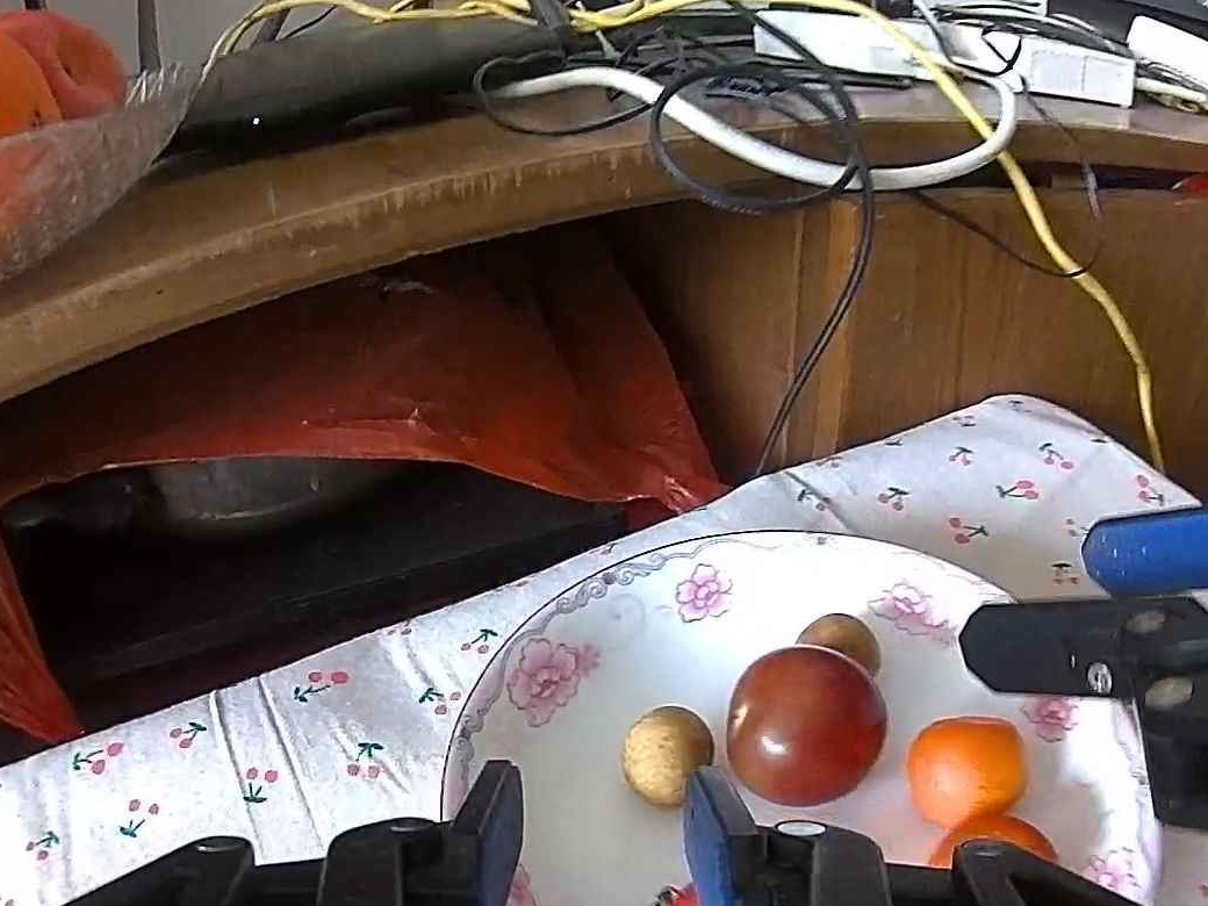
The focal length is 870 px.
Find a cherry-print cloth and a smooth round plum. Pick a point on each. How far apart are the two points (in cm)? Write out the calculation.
Cherry-print cloth: pixel (283, 760), depth ≈ 23.5 cm
Smooth round plum: pixel (806, 718), depth ≈ 20.3 cm
Difference across the image ≈ 14.2 cm
Depth difference = 23.5 − 20.3 = 3.2 cm
Straight-line distance = √(difference across the image² + depth difference²) = √(14.2² + 3.2²) = 14.6 cm
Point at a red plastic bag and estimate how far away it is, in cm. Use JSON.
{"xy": [541, 382], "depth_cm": 38.5}
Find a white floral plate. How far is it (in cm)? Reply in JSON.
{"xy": [670, 623], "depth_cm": 26.0}
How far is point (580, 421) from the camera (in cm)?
39.7
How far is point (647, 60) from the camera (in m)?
0.324
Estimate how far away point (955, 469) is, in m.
0.324
